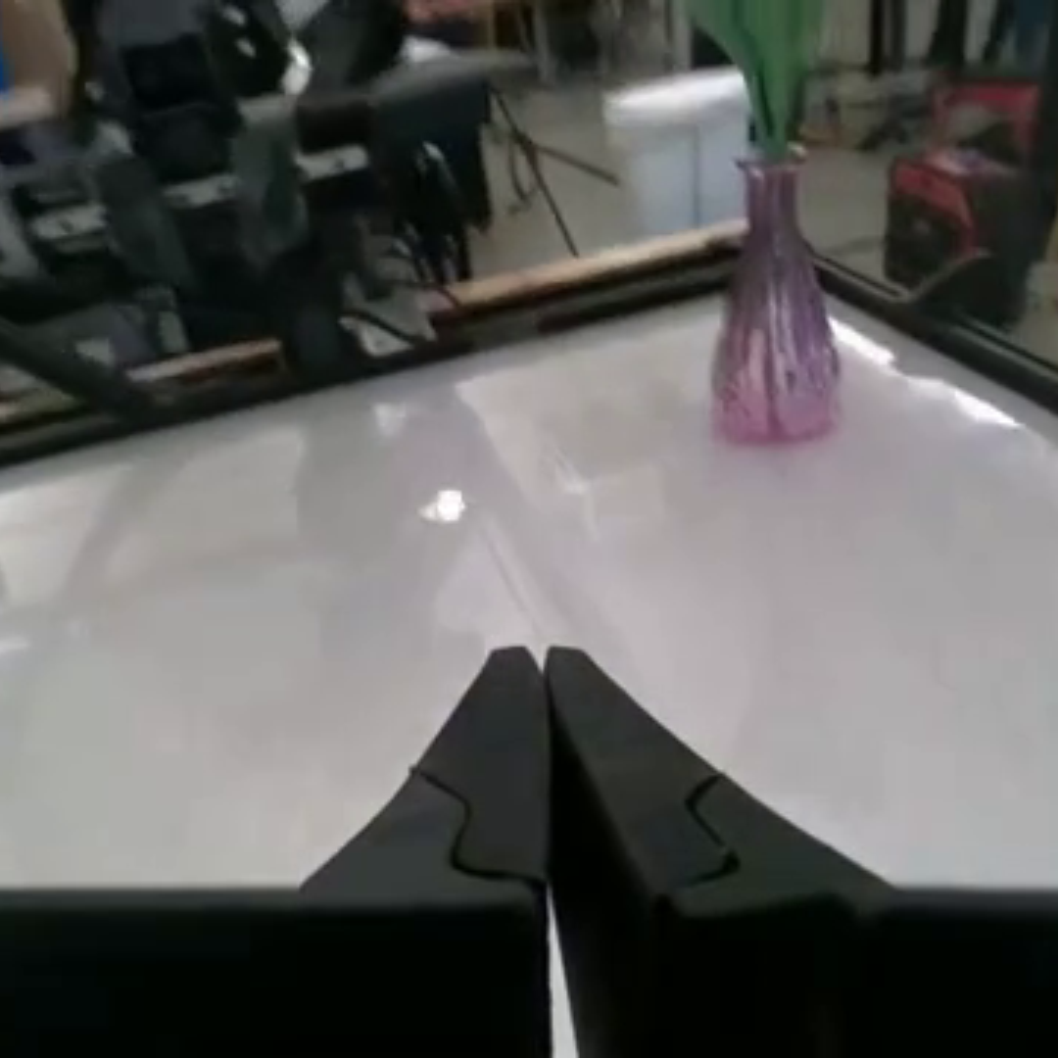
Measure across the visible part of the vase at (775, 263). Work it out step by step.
Physical span ≈ 14.5 cm
Endpoints: (775, 163), (775, 442)
Span in pixels = 442 - 163 = 279 px
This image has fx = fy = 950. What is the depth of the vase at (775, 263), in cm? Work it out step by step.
Depth = focal length × physical span / span in pixels = 950 × 14.5 / 279 = 49.4 cm
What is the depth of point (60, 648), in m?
0.49
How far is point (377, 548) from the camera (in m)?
0.51
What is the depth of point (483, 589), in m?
0.46
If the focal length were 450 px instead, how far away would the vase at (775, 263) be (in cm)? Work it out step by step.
Depth = focal length × physical span / span in pixels = 450 × 14.5 / 279 = 23.4 cm
